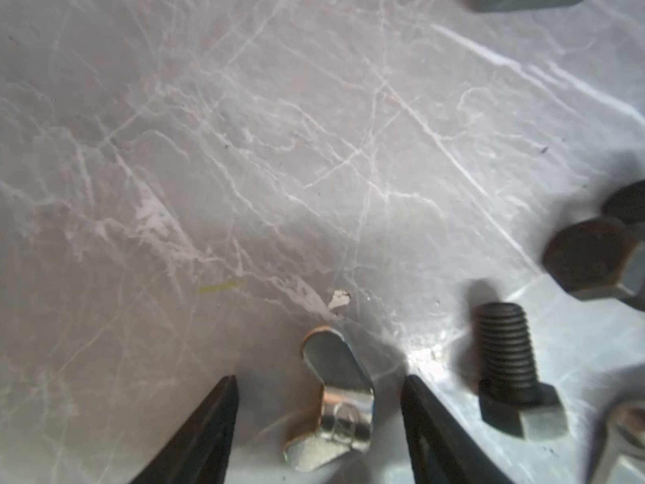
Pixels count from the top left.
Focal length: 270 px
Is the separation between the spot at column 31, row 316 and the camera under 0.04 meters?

no

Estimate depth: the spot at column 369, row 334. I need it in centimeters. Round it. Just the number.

10

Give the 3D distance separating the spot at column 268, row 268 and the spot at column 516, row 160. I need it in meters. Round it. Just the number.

0.09

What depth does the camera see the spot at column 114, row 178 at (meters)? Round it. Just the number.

0.09

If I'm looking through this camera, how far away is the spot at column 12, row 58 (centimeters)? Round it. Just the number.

9

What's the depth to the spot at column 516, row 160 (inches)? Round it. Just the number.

4

